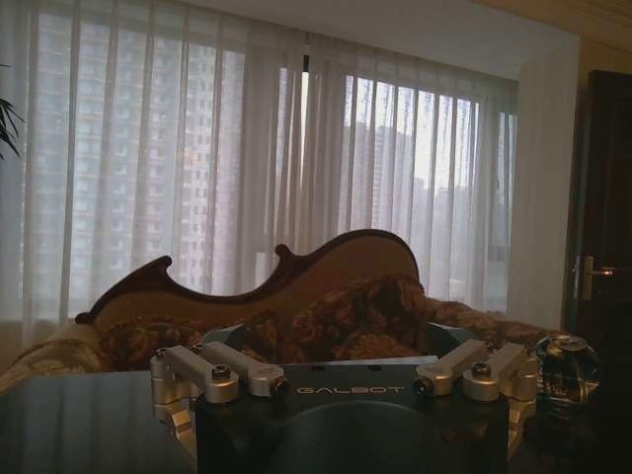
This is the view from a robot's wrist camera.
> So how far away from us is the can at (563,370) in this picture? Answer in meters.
0.590 m
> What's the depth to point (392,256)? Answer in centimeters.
214.1 cm
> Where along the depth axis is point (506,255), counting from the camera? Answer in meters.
3.251 m
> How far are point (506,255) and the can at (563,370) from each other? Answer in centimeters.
292.7 cm
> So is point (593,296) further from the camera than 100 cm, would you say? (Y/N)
Y
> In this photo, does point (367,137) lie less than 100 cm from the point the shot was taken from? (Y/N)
N
